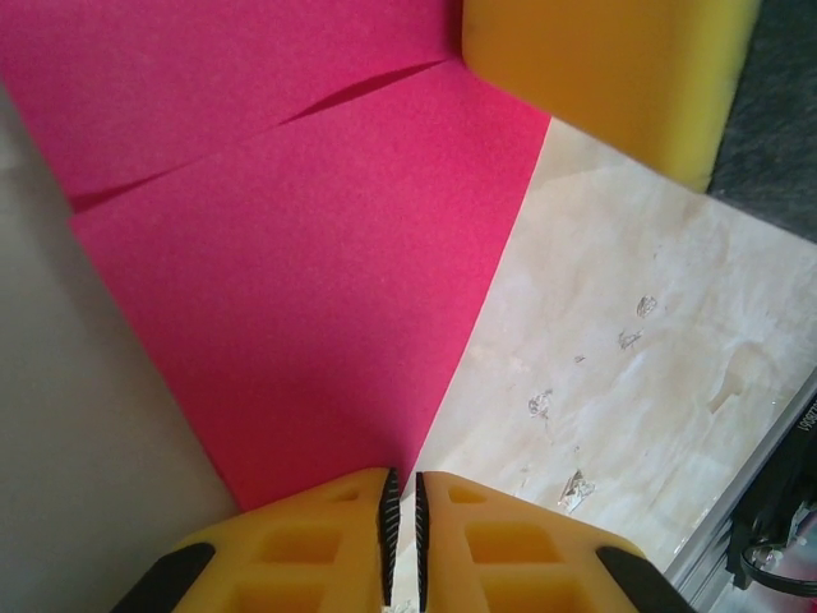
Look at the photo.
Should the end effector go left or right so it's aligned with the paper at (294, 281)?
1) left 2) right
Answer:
1
